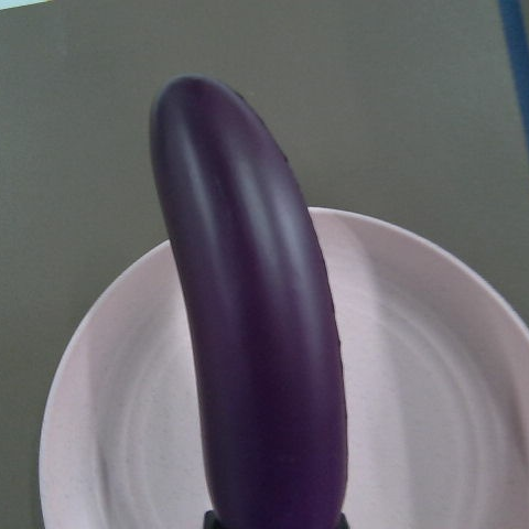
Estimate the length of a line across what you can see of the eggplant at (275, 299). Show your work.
Actual size ≈ 3.3 cm
Edges: (188, 314), (328, 290)
Size in the image = √((328 - 188)² + (314 - 290)²) = 142 px
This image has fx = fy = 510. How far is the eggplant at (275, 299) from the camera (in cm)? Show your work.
Depth = focal length × actual size / size in the image = 510 × 3.3 / 142 = 11.9 cm
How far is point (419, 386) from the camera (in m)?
0.242
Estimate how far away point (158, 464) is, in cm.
25.0
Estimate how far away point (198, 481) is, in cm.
24.8
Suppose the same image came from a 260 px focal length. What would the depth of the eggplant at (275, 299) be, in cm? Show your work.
Depth = focal length × actual size / size in the image = 260 × 3.3 / 142 = 6.0 cm
